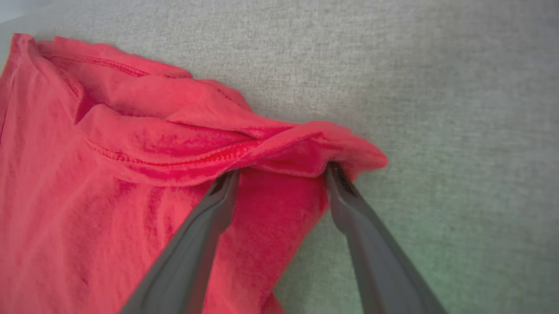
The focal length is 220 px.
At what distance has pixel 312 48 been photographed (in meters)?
0.112

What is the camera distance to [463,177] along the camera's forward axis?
0.092m

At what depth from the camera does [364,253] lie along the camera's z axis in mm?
66

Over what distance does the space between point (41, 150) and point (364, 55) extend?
25.5cm

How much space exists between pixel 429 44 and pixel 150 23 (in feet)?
0.556

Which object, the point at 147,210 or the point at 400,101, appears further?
the point at 147,210

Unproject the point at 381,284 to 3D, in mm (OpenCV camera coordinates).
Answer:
(28, 36, 57)

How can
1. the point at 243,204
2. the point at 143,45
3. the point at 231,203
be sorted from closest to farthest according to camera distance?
the point at 231,203
the point at 243,204
the point at 143,45

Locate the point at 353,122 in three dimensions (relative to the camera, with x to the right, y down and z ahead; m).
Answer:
(0.037, -0.015, 0.104)

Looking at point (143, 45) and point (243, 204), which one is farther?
point (143, 45)

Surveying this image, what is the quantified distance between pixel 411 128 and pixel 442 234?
0.050m

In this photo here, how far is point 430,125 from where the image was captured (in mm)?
95

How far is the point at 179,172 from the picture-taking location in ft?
0.336

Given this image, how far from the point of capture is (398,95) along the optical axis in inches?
3.92

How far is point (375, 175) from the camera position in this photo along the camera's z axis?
101mm

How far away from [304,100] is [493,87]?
8.4 cm

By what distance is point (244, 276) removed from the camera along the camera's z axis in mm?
104

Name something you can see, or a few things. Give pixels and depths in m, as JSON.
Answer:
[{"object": "ridge", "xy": [188, 148], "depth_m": 0.108}]
